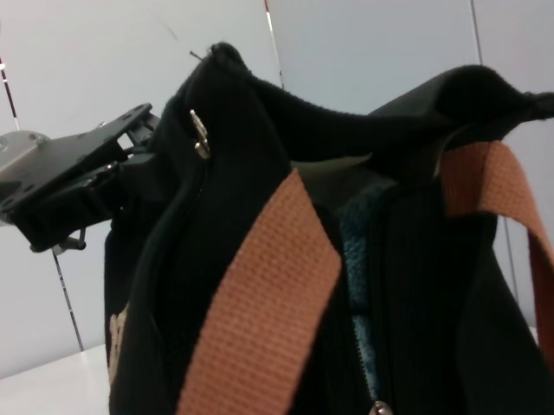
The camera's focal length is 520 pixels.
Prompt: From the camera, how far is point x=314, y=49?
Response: 77.8 cm

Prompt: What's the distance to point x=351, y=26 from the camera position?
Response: 69.9 cm

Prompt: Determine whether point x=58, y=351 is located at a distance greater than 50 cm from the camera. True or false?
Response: True

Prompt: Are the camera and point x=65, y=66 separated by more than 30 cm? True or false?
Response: True

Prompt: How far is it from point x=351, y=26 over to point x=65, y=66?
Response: 38.6 cm

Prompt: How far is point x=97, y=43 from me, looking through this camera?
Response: 72.4 cm

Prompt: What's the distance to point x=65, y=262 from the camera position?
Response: 73.6 cm

